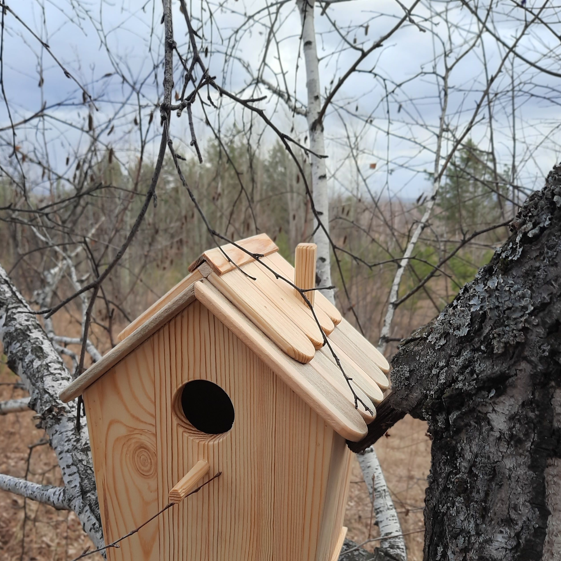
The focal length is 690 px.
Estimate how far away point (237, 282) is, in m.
0.407
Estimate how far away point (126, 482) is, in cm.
44.6
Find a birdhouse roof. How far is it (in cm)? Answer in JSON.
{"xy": [270, 333], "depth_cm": 38.9}
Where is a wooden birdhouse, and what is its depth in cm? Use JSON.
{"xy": [231, 448], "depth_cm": 41.5}
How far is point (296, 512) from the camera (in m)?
0.408
